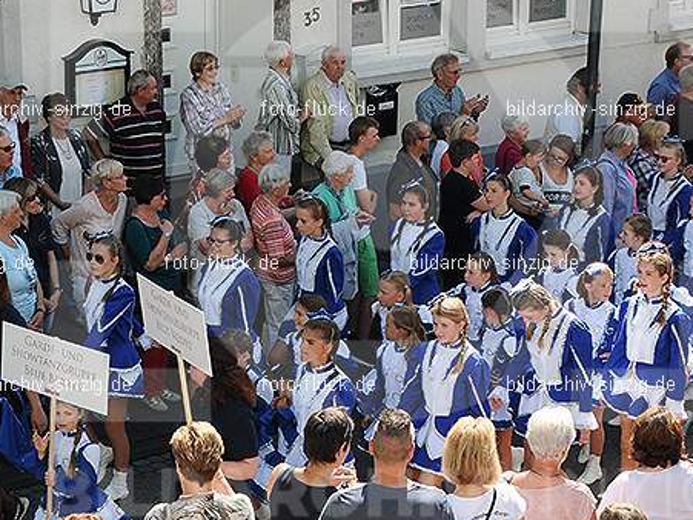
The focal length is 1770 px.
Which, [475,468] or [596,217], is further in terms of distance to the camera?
[596,217]

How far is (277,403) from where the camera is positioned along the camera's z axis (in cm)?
970

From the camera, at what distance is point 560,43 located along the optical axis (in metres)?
17.0

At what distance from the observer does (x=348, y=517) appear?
6871 millimetres

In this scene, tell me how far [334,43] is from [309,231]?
4.54 meters

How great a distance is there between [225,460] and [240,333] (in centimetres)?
85

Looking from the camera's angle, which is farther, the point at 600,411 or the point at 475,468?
the point at 600,411

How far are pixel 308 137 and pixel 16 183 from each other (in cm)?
323

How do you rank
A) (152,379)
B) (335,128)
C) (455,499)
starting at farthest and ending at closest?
1. (335,128)
2. (152,379)
3. (455,499)

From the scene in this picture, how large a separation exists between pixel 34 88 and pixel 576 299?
5032 mm

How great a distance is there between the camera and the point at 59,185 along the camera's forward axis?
1248cm

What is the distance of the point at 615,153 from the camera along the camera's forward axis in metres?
12.8

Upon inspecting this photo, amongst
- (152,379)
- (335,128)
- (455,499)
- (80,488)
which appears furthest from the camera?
(335,128)

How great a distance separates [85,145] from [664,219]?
426cm

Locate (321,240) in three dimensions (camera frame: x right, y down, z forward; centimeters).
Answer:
(-15, -12, 1116)

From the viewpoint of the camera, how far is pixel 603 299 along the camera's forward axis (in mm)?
10253

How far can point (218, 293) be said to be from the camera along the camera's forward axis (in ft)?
34.2

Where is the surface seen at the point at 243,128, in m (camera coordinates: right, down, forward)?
(-0.85, -1.08, 14.67)

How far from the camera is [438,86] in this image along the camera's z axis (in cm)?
1448

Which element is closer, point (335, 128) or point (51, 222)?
point (51, 222)

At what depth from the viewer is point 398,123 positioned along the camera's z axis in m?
15.8

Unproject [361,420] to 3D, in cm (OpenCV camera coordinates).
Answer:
(10, 99, 1098)

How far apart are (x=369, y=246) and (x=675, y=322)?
2.99 m
